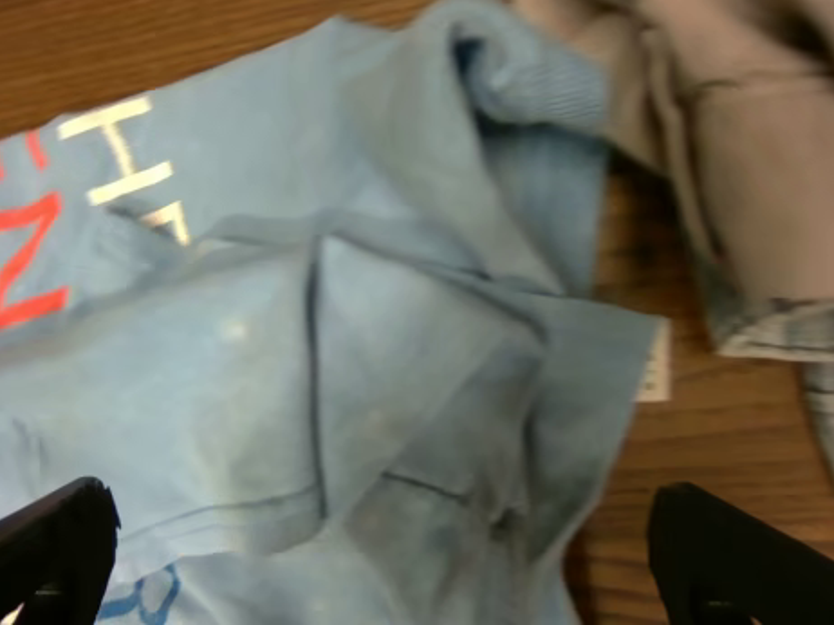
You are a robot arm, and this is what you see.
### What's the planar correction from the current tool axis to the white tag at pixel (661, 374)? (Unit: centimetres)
To center the white tag at pixel (661, 374) on the tool axis, the gripper moves 8.5 centimetres to the right and 2.4 centimetres down.

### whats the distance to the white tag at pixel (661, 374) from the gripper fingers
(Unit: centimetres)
Around 11.9 centimetres to the white tag at pixel (661, 374).

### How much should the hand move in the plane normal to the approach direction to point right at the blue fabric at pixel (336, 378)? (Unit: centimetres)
To center the blue fabric at pixel (336, 378) on the tool axis, the gripper moves 1.4 centimetres to the left and 2.4 centimetres down.

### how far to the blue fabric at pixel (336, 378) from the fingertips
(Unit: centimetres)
The gap is 8.4 centimetres.

